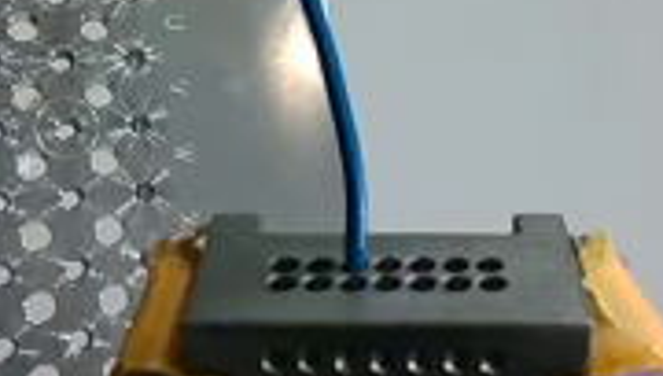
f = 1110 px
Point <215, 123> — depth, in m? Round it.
I'd say 0.33m.
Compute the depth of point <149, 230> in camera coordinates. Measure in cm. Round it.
That's 32cm.
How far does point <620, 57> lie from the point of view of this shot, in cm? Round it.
Looks like 117cm.
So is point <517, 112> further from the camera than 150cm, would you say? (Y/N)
N
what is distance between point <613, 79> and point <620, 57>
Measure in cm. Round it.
I get 3cm.
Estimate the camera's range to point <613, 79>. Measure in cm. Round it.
Close to 117cm.
